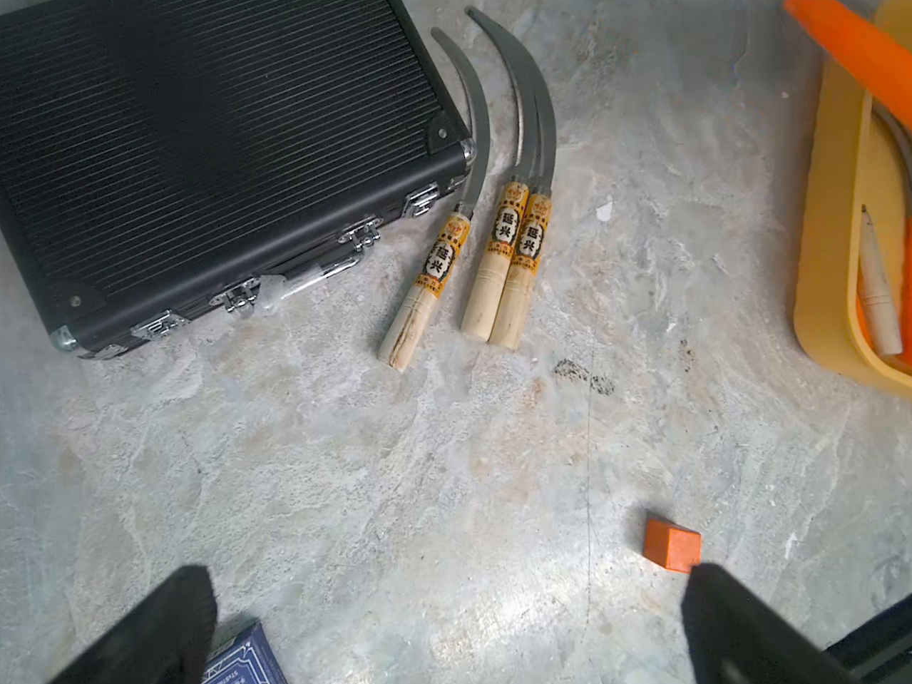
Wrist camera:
Q1. Which thirds line could the black ribbed latched case at column 201, row 118 reach without crossing the centre of the frame: right or left? Format: JSON
A1. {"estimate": "left"}

Q2. If the black ribbed latched case at column 201, row 118 were knocked straight sideways toward the farther of the photo's left and right edges, which edge would it head for, left or right? Format: JSON
A2. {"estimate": "right"}

Q3. If the camera wanted to lean toward the small orange cube at column 672, row 548, which way would it lean, right or left? Format: JSON
A3. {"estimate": "right"}

